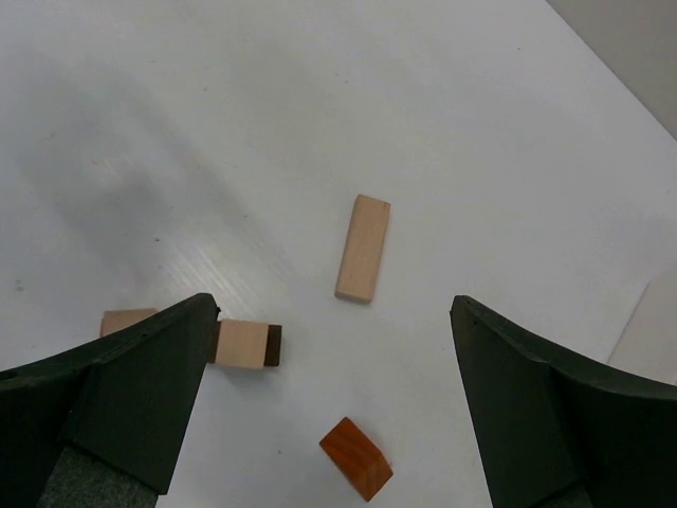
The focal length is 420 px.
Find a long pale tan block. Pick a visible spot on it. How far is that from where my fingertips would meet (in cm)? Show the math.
Where the fingertips would meet: at (331, 304), depth ~ 14.9 cm
Long pale tan block: at (358, 274), depth ~ 34.3 cm
Forward = object depth - fingertip depth = 34.3 - 14.9 = 19.4 cm
Right of the fingertips ~ 1.4 cm
Down from the fingertips ~ 0.0 cm
Total distance = sqrt(forward**2 + right**2 + down**2) = sqrt(19.4**2 + 1.4**2 + 0.0**2) = 19.5 cm
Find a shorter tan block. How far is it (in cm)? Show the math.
Position in the image: (116, 320)
Edge pixels: (100, 325), (147, 308)
Apparent size = sqrt((147 - 100)**2 + (325 - 308)**2) = 50 px
Actual size ~ 2.9 cm
Depth = focal length * actual size / apparent size = 420 * 2.9 / 50 = 24.4 cm
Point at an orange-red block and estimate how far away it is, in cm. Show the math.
Position in the image: (355, 455)
Edge pixels: (332, 431), (382, 486)
Apparent size = sqrt((382 - 332)**2 + (486 - 431)**2) = 74 px
Actual size ~ 5.5 cm
Depth = focal length * actual size / apparent size = 420 * 5.5 / 74 = 31.2 cm
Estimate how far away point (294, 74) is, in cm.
39.2
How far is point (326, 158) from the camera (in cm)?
37.8
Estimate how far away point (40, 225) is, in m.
0.307
